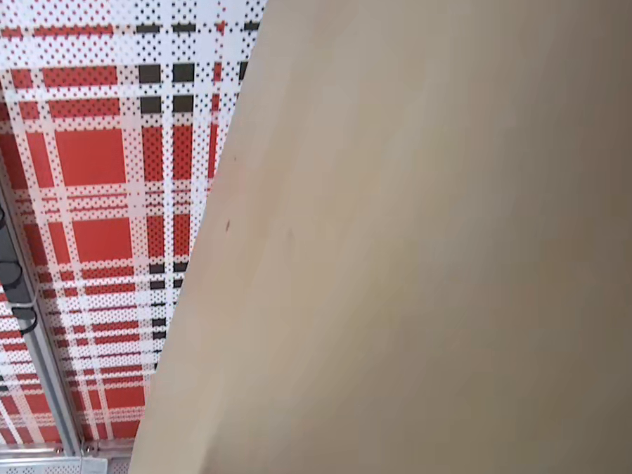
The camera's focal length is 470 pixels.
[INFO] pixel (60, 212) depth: 51.6 cm
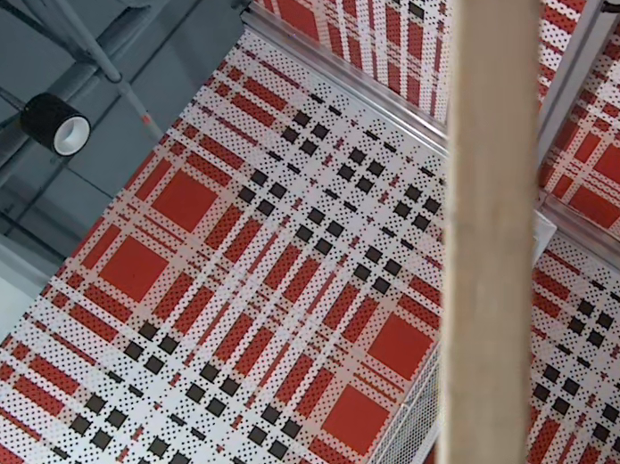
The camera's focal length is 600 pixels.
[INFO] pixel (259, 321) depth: 86.9 cm
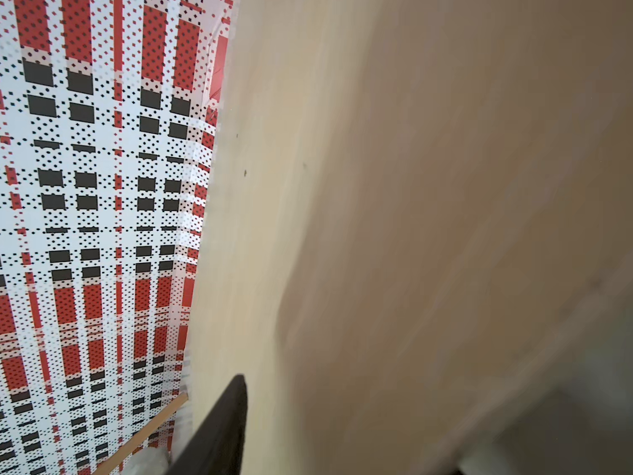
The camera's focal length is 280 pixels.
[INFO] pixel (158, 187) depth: 40.4 cm
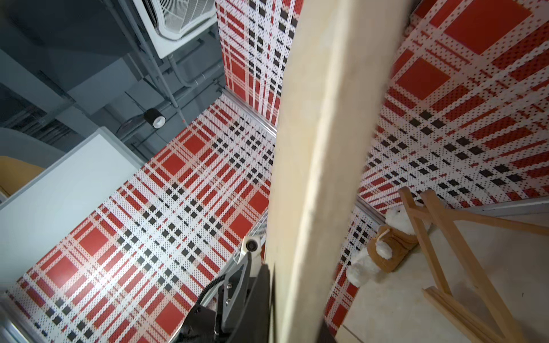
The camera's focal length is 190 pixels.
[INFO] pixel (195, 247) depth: 71.9 cm
